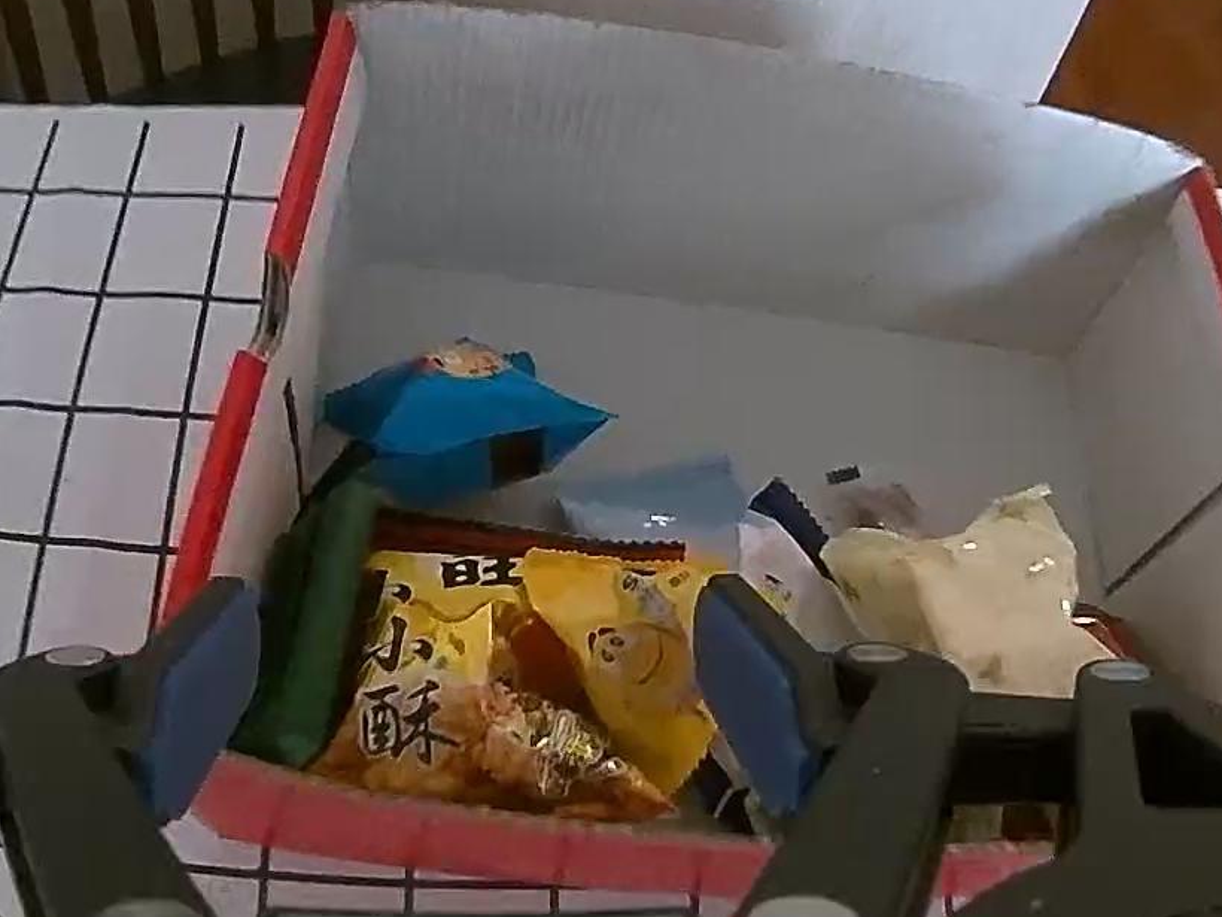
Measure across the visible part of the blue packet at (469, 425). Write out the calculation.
Real span ≈ 3.9 cm
Edge pixels: (443, 353), (492, 489)
Span in the image = sqrt((492 - 443)^2 + (489 - 353)^2) = 145 px
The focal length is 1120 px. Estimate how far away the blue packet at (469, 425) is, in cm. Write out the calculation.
Distance = focal length * real span / span in the image = 1120 * 3.9 / 145 = 30.1 cm
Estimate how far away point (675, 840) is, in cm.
17.9
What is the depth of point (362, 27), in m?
0.309
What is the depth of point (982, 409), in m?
0.371
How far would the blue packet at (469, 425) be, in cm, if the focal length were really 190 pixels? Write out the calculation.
Distance = focal length * real span / span in the image = 190 * 3.9 / 145 = 5.1 cm
